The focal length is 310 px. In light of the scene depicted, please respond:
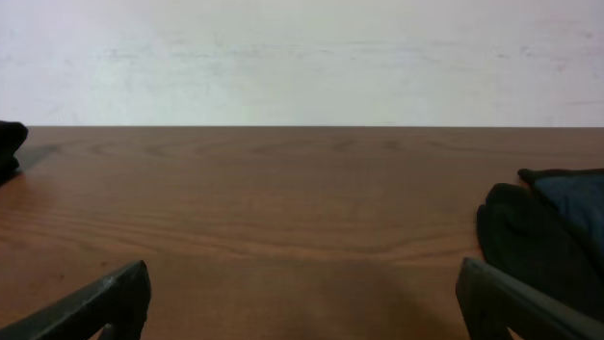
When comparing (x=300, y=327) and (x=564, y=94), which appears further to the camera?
(x=564, y=94)

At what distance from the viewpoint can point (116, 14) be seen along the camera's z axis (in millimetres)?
536

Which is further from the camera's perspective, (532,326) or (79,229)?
(79,229)

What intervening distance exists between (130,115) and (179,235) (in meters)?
0.40

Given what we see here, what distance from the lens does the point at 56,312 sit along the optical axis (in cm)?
6.3

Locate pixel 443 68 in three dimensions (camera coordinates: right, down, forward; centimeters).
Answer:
(24.0, -17.1, 52.8)

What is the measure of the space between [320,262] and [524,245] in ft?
0.66

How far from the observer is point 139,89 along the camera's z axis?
23.78 inches

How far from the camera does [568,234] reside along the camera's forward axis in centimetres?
31.0

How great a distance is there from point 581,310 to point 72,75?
2.666 feet

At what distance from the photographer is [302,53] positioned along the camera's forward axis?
1.766 ft

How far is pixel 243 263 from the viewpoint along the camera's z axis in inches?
12.65

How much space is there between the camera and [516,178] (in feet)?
1.42

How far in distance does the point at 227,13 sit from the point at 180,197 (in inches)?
12.44

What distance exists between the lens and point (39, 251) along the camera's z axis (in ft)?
1.13

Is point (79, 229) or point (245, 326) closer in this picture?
point (245, 326)

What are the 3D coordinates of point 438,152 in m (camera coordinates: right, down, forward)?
(0.221, -0.028, 0.504)

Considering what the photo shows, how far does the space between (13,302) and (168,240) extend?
14.1cm

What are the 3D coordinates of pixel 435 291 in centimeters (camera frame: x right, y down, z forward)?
(12.2, 11.1, 28.4)

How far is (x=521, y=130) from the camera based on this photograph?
0.56 meters

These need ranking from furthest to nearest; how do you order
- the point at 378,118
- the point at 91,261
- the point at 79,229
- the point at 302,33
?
the point at 378,118, the point at 302,33, the point at 79,229, the point at 91,261

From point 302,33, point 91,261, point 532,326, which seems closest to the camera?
point 532,326

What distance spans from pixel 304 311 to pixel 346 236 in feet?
0.34
